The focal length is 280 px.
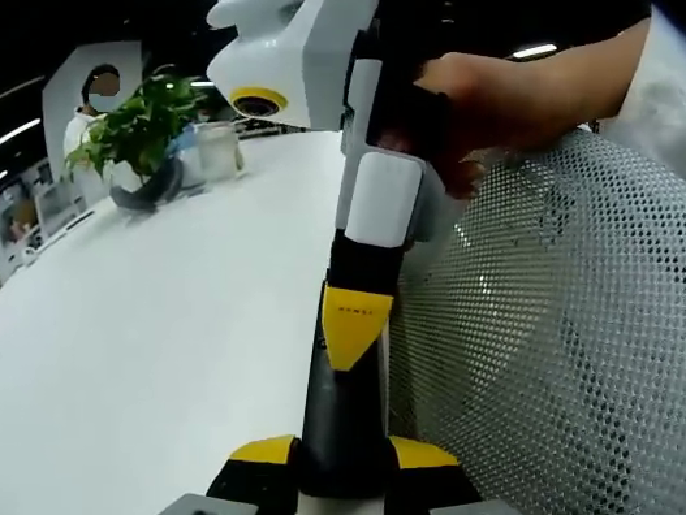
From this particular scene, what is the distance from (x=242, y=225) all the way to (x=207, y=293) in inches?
5.33

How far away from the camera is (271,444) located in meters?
0.083

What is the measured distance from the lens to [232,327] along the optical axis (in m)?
0.187

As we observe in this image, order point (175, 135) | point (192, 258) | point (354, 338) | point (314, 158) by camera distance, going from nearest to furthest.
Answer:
point (354, 338)
point (192, 258)
point (175, 135)
point (314, 158)

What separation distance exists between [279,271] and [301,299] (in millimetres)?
48

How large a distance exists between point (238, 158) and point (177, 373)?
0.536 meters

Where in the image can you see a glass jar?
(215, 148)

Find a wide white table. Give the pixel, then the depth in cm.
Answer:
[137, 343], 17.2 cm

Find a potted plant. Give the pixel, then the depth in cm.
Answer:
(139, 129), 43.1 cm

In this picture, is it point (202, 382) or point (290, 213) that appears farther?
point (290, 213)

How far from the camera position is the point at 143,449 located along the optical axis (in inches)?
3.93

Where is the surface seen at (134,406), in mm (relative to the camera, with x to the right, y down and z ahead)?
(-142, 92, 124)

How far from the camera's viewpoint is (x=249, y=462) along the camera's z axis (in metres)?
0.070

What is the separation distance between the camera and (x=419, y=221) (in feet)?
0.318

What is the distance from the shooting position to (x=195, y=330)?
18.5 centimetres

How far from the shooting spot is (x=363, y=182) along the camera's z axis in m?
0.081

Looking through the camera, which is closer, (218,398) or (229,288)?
(218,398)

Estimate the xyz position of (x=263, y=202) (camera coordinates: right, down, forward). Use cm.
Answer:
(-12.1, -8.7, 40.7)

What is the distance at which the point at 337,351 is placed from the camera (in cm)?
11.0

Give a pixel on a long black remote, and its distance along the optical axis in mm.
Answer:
(343, 409), 105 mm

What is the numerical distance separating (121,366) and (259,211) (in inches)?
10.72
